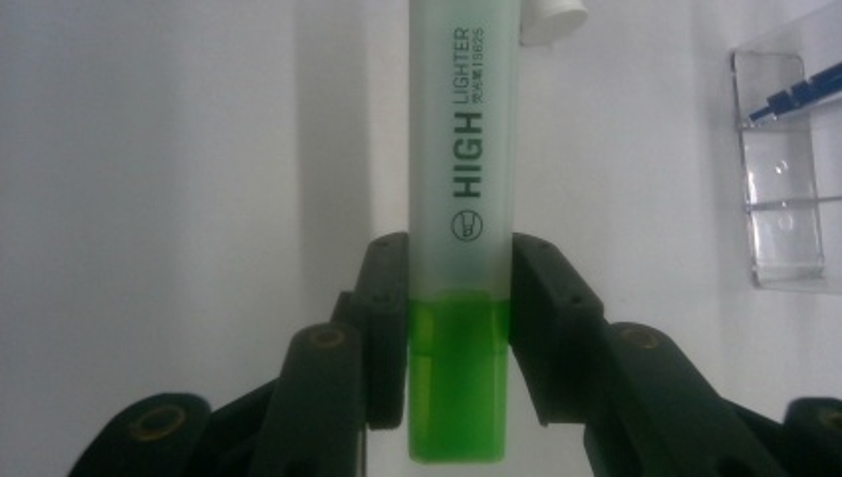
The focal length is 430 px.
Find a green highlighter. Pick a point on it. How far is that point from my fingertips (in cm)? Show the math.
Where the fingertips would meet: pixel (454, 264), depth ~ 11.2 cm
Green highlighter: pixel (463, 30), depth ~ 7.5 cm
Forward = object depth - fingertip depth = 7.5 - 11.2 = -3.7 cm
Right of the fingertips ~ -0.1 cm
Down from the fingertips ~ -4.3 cm
Total distance = sqrt(forward**2 + right**2 + down**2) = sqrt((-3.7)**2 + (-0.1)**2 + (-4.3)**2) = 5.7 cm
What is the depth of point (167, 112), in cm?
13.8
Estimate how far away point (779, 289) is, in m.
0.228
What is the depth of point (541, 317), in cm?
7.4
